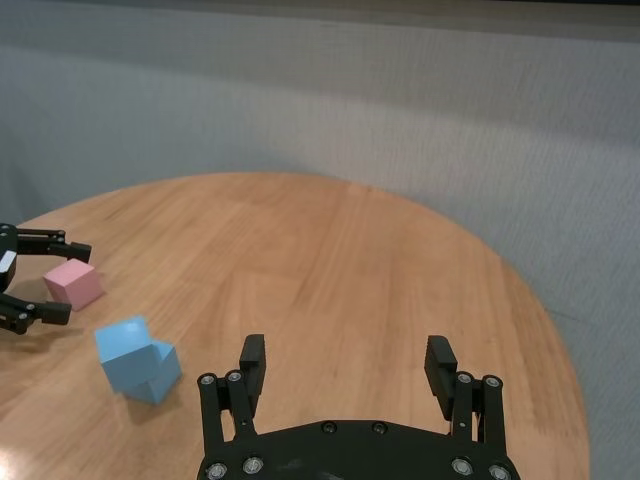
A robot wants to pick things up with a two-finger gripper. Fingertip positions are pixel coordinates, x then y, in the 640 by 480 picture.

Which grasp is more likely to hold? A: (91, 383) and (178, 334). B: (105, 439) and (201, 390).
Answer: A

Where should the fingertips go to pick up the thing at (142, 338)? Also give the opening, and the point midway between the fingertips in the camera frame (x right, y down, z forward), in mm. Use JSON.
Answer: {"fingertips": [[94, 413], [179, 329]], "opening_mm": 77, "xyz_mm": [-121, 84, 265]}

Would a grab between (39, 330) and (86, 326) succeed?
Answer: Yes

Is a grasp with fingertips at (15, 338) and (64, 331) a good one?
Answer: No

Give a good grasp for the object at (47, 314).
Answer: [[19, 336], [104, 319]]

